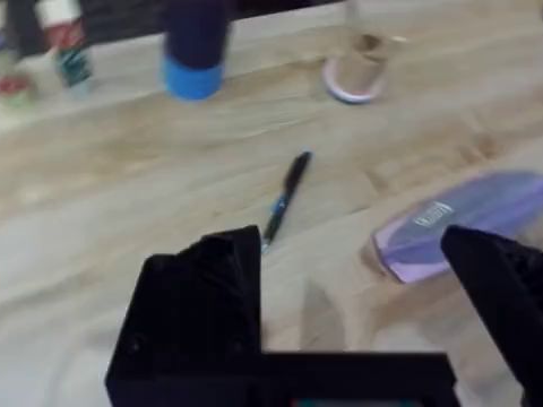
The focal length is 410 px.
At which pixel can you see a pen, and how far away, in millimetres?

(284, 200), 491 mm

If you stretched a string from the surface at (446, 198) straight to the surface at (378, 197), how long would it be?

The segment joining the surface at (446, 198) and the surface at (378, 197) has a length of 80 mm.

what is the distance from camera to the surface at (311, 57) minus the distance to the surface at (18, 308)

The surface at (311, 57) is more remote from the camera than the surface at (18, 308) by 191 mm.

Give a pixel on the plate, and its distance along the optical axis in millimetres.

I can't spot any plate.

